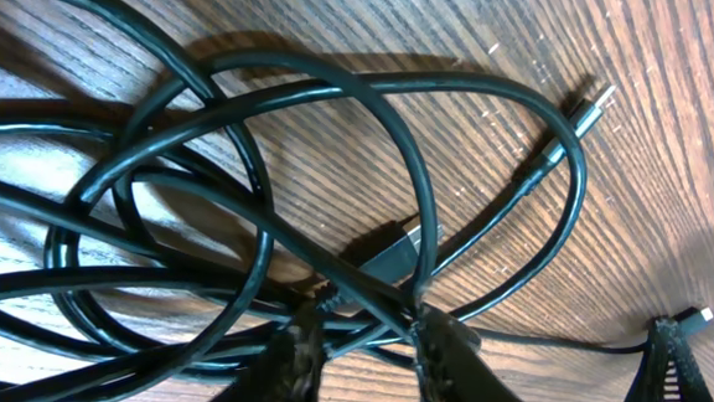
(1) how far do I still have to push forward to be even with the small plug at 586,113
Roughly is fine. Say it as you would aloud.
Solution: Five centimetres
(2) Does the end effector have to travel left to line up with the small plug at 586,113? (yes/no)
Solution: No
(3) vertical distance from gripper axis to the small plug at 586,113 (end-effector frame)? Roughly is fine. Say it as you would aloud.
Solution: Four centimetres up
